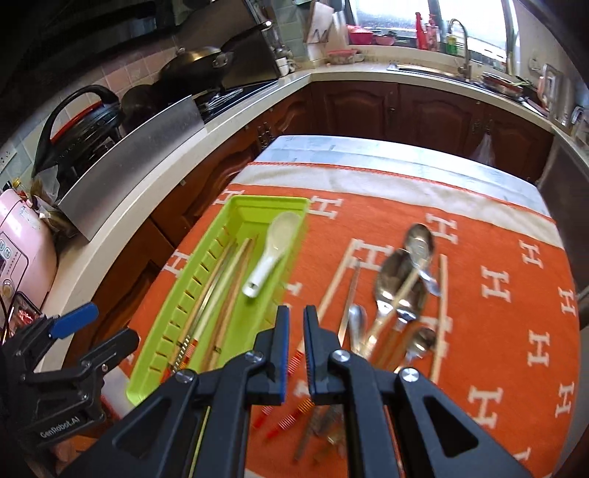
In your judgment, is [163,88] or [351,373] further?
[163,88]

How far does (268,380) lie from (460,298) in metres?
0.233

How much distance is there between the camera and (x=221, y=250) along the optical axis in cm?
29.3

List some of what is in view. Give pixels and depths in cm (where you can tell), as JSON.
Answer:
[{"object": "white ceramic spoon", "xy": [272, 254], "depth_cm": 26.7}, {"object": "pink appliance", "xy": [22, 250]}, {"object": "orange cloth", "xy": [497, 294]}]

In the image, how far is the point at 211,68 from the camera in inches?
17.81

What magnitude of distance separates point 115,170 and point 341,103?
83.9 centimetres

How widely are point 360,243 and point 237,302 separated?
0.164m

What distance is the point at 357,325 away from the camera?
0.207 metres

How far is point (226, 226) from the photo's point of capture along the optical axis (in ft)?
0.982

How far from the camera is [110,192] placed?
10.67 inches

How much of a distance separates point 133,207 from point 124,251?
78 mm

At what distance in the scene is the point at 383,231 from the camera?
0.903ft

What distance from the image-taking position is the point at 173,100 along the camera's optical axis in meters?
0.538

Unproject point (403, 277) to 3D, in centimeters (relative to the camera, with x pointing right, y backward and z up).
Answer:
(11.1, -21.2, -2.4)

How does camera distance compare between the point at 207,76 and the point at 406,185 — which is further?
the point at 207,76

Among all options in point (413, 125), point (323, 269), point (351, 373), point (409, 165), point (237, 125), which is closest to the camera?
point (351, 373)

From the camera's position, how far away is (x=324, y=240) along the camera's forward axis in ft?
0.933

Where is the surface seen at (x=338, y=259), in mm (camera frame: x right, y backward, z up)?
(51, -263, -7)
